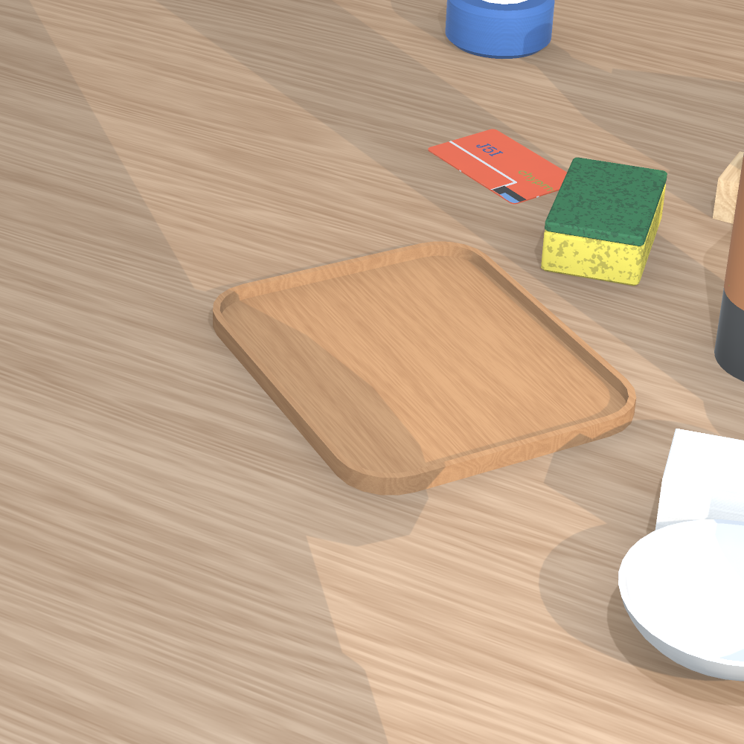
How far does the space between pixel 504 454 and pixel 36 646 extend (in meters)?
0.247

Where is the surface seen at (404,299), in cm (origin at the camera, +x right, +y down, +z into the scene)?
(1.8, -3.9, 109.2)

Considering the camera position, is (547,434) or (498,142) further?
(498,142)

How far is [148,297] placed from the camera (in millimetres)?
1090

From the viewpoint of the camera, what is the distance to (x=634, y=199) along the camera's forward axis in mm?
1137

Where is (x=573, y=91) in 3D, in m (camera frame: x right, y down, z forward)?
(0.133, -0.185, 1.330)

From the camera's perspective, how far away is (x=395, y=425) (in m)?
0.989

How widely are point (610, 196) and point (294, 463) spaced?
0.284 m

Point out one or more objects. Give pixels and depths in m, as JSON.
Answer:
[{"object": "card", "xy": [501, 165], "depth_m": 1.235}]

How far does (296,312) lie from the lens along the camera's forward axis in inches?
42.39

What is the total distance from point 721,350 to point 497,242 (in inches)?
6.51

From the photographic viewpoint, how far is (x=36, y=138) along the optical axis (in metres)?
1.245

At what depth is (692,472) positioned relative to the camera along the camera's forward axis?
898mm

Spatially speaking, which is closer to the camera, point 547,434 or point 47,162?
point 547,434

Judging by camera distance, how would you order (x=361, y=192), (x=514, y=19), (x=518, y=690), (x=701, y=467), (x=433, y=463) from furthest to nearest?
1. (x=514, y=19)
2. (x=361, y=192)
3. (x=433, y=463)
4. (x=701, y=467)
5. (x=518, y=690)

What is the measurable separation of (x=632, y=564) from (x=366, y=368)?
0.216m

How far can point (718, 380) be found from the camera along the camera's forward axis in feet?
3.411

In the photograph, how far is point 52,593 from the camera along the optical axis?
87.7cm
